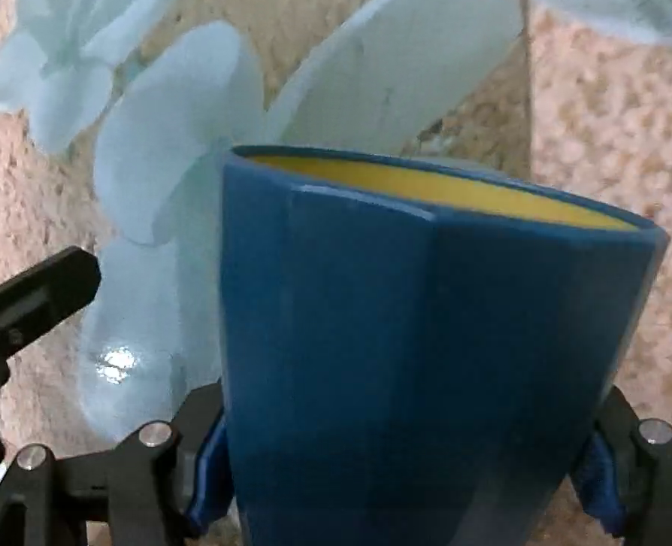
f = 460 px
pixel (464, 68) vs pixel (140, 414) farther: pixel (140, 414)
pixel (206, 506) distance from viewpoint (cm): 7
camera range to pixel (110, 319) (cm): 19
